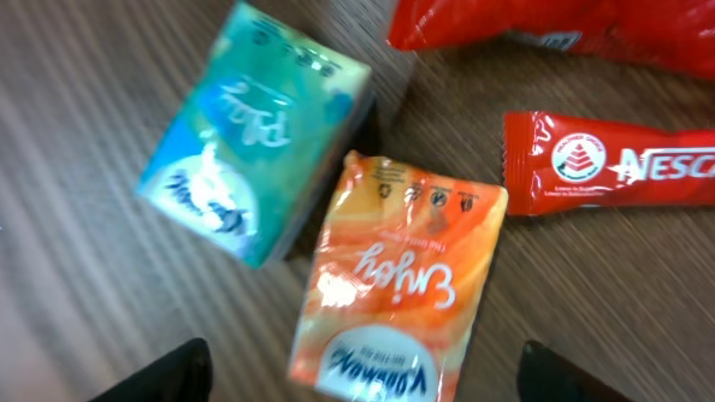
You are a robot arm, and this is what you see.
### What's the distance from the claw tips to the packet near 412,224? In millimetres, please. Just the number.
41

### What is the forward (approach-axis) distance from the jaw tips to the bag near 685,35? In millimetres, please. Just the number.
47

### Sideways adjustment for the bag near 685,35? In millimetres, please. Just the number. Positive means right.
+89

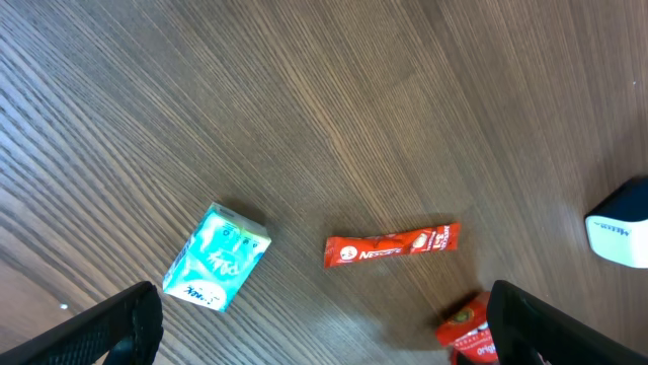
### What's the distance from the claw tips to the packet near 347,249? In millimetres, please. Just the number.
205

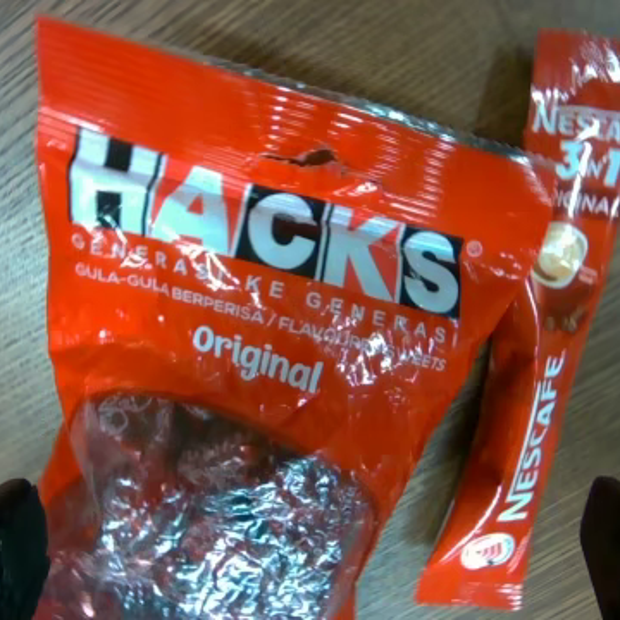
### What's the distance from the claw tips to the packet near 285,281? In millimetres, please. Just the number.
46

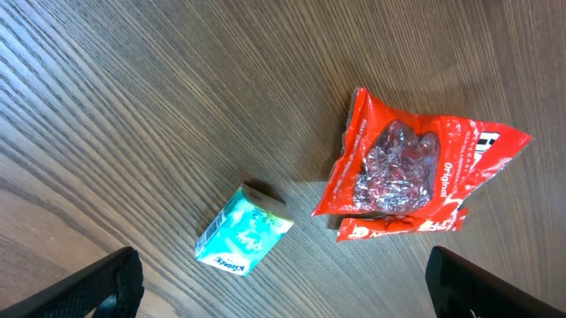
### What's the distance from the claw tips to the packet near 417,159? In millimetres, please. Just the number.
172

